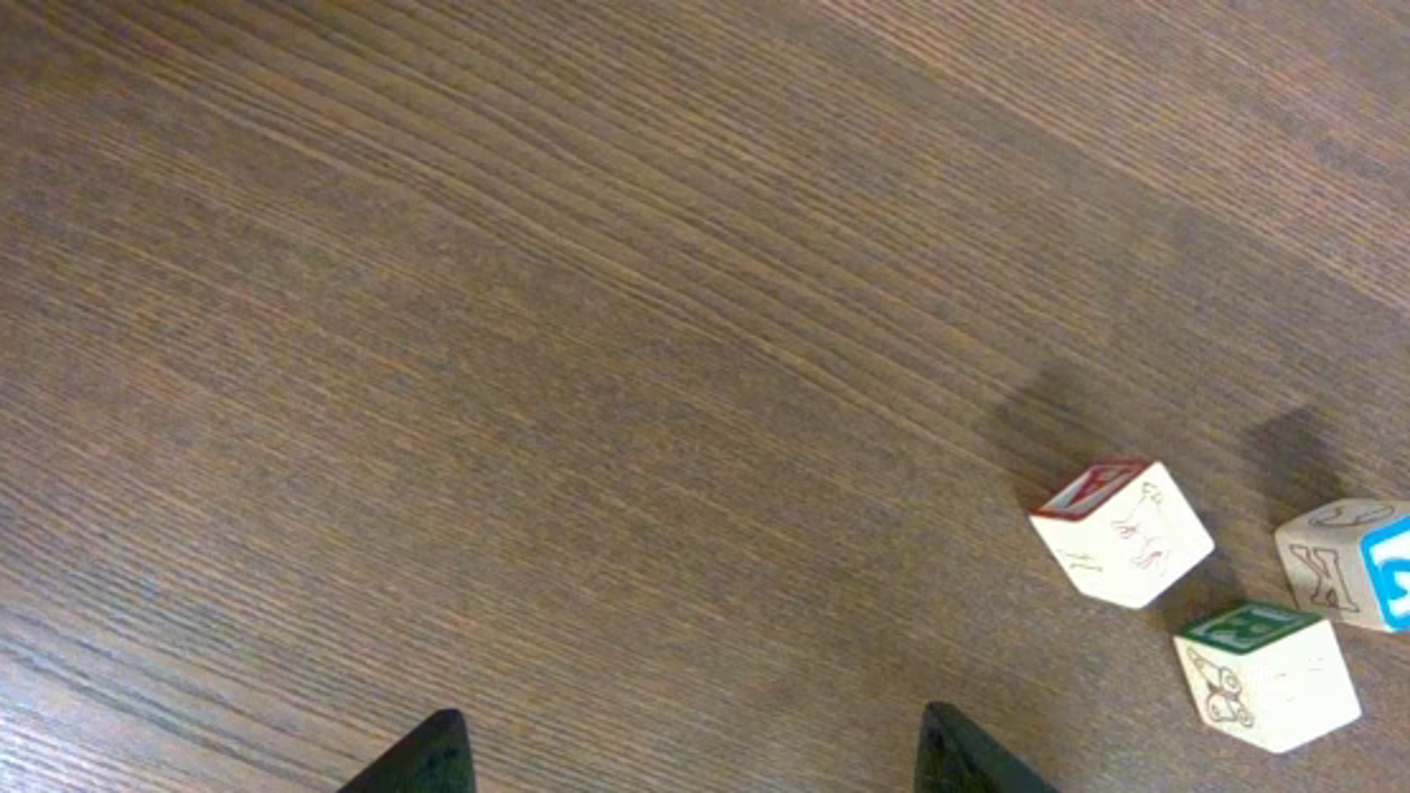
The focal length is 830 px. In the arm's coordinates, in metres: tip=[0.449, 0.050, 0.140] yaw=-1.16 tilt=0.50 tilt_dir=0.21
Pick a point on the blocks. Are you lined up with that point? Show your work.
Blocks: at (1124, 532)
Going straight down, the gripper lands at: (641, 589)
Error right in the image ≈ 0.132 m
Error up in the image ≈ 0.019 m
Image right, in the arm's axes = (cos(yaw), sin(yaw)) = (cos(-1.16), sin(-1.16)) = (0.399, -0.917)
Image up, in the arm's axes = (-sin(yaw), cos(yaw)) = (0.917, 0.399)
Move = error right · image right + error up · image up = 0.132 · (0.399, -0.917) + 0.019 · (0.917, 0.399) = (0.070, -0.113) m
Target = tip + move = (0.449, 0.050) + (0.070, -0.113) = (0.519, -0.063) m
Length of the move = √(0.070² + (-0.113)²) = 0.133 m
Lined up (within 0.02 m)? 0.133 ≥ 0.02, so no
